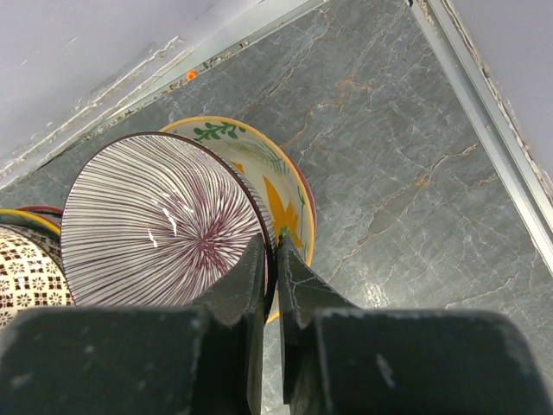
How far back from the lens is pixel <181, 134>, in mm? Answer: 193
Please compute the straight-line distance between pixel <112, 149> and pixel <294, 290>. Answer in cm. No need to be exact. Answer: 12
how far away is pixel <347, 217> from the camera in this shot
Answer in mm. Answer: 276
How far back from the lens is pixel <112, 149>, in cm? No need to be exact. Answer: 16
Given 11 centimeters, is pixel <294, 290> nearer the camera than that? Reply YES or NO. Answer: YES
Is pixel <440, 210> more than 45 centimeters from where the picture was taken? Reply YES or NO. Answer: NO
